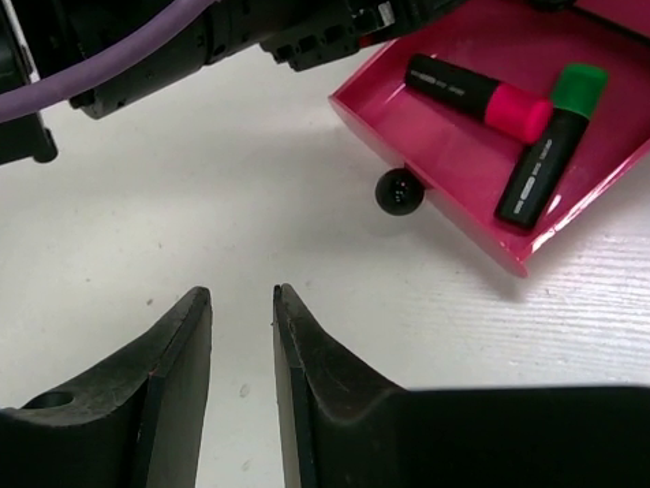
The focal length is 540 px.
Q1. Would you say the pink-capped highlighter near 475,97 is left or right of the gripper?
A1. right

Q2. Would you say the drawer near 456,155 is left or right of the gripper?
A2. right

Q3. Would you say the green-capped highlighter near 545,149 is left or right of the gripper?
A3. right

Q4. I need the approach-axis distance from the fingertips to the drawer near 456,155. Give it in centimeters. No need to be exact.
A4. 18 centimeters

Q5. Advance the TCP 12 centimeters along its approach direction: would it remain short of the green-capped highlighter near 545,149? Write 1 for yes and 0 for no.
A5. 1

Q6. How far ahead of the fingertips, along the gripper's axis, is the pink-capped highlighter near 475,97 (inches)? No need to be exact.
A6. 8 inches

